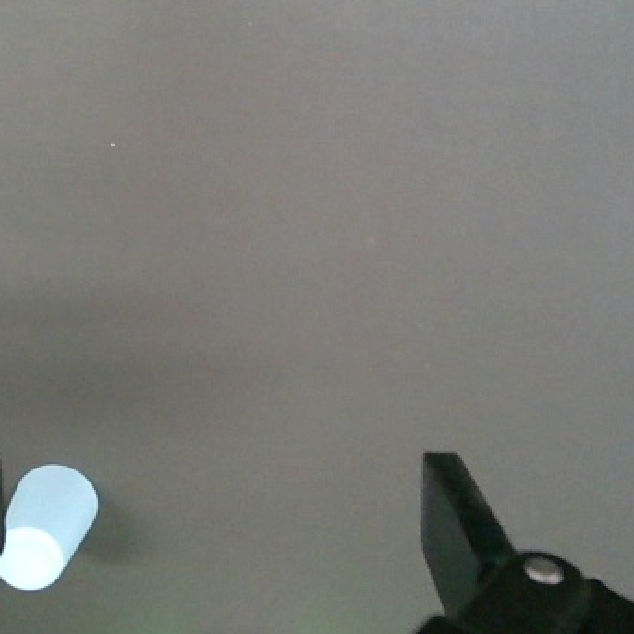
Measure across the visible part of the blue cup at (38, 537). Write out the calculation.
Real size ≈ 10.7 cm
Edge pixels: (14, 586), (73, 467)
Size in pixels = sqrt((73 - 14)^2 + (586 - 467)^2) = 133 px
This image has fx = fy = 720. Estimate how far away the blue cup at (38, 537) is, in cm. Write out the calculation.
Depth = focal length * real size / size in pixels = 720 * 10.7 / 133 = 57.9 cm
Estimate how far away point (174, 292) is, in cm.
60.8
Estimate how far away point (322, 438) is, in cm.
63.5
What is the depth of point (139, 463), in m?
0.641
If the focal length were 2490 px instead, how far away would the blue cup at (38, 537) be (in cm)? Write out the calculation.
Depth = focal length * real size / size in pixels = 2490 * 10.7 / 133 = 200.3 cm
